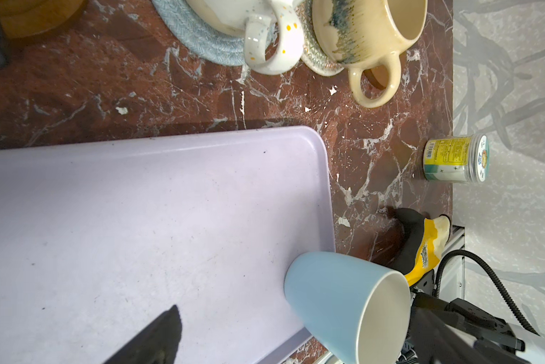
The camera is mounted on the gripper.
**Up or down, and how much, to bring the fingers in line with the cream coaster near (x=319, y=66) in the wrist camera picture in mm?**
About 79 mm up.

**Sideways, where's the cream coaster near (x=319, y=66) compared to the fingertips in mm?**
Just about 30 mm to the right.

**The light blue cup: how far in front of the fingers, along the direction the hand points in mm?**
That'd be 72 mm.

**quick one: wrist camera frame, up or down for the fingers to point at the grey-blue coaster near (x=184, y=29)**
Looks like up.

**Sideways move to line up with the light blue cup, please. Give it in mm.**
Looks like 34 mm to the right.

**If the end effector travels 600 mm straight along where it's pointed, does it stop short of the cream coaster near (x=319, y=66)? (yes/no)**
no

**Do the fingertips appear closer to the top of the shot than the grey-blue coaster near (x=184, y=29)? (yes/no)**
No.

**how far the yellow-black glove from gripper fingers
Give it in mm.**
Estimated at 363 mm.

